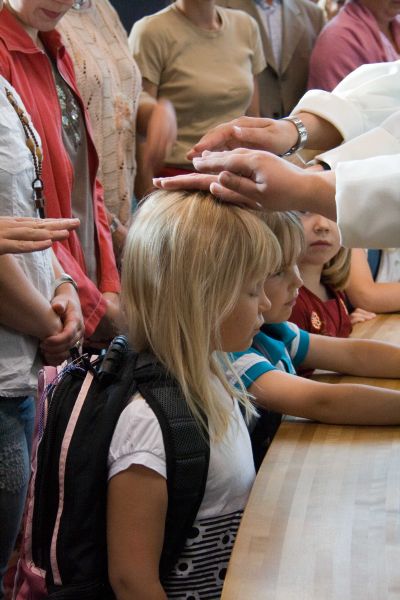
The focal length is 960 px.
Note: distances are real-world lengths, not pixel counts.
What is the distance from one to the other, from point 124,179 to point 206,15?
0.77m

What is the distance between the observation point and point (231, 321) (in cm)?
158

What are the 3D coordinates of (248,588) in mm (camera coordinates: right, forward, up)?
(58, 1151, -346)

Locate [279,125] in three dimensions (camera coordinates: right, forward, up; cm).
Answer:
(15, 180, 33)

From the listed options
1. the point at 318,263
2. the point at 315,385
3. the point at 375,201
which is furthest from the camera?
the point at 318,263

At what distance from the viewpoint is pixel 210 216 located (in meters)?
1.55

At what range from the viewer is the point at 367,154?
1.74 meters

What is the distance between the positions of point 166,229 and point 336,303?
1.05 m

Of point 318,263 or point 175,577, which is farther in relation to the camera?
point 318,263

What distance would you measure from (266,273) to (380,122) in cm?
50

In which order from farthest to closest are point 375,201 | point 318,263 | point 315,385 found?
point 318,263 → point 315,385 → point 375,201

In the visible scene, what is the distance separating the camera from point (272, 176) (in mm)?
1463

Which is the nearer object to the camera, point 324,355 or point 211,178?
point 211,178

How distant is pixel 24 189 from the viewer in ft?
5.78

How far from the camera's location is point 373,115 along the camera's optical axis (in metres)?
1.90

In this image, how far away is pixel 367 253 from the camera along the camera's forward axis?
2998mm

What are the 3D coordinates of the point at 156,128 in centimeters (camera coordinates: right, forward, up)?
(-12, 260, 46)

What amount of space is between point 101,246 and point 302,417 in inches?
34.3

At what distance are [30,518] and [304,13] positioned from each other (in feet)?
9.07

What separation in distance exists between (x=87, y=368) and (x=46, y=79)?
0.90 meters

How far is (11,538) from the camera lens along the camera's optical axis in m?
1.77

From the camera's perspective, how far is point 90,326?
2.17m
